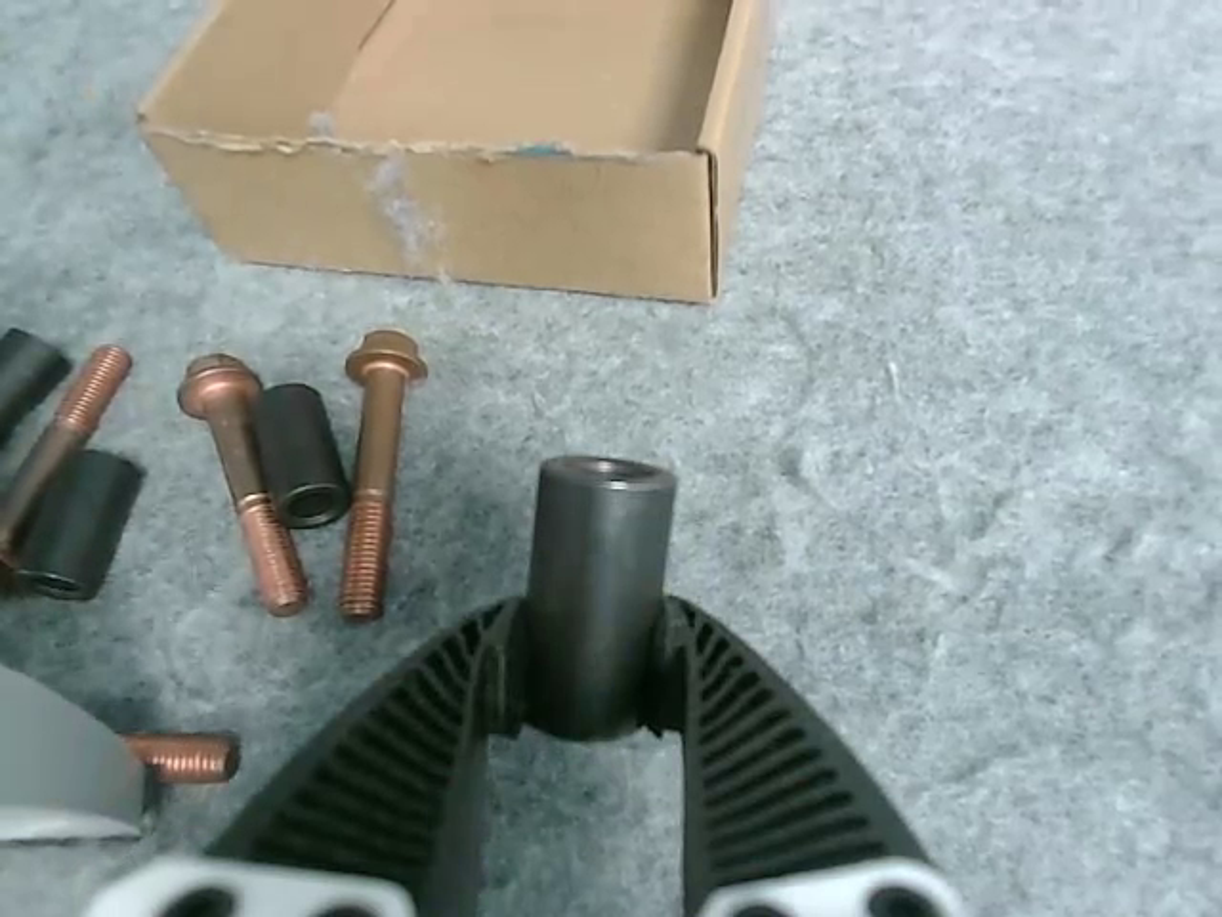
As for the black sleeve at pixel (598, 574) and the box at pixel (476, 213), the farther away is the box.
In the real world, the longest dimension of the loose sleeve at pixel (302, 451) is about 3.8 cm.
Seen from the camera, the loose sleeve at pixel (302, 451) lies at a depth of 20.9 cm.
